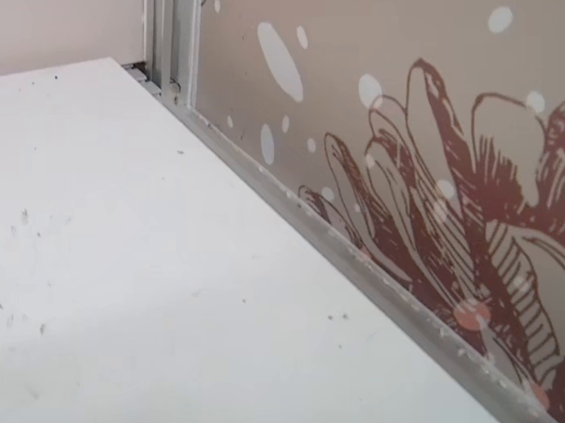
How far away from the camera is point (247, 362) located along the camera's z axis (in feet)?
0.803

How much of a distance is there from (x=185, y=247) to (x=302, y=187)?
0.494ft

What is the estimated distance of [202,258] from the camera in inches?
11.57

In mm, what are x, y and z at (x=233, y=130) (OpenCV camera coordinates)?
(-47, -65, 488)

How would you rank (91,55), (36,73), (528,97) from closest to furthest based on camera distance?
(528,97)
(36,73)
(91,55)

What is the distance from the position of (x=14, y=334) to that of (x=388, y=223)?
9.20 inches

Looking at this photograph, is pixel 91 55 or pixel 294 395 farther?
pixel 91 55

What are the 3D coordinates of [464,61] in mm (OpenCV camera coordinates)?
(81, -66, 300)

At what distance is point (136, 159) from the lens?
14.25 inches

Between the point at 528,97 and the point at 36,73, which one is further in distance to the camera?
the point at 36,73

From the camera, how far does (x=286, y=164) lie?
0.436 metres

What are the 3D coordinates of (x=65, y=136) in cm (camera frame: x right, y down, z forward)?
(-15.4, -5.0, 37.1)

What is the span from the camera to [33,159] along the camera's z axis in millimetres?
342

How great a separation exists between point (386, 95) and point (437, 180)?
54 millimetres

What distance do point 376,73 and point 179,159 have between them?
0.128 meters

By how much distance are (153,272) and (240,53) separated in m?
0.229

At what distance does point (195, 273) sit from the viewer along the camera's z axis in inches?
11.16

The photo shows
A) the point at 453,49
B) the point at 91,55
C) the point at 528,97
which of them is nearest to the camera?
the point at 528,97

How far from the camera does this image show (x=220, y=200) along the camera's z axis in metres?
0.339

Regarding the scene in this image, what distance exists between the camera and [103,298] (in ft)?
0.843

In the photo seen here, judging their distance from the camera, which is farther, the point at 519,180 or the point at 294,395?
the point at 519,180

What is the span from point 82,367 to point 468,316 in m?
0.218

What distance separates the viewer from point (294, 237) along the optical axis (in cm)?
32.3
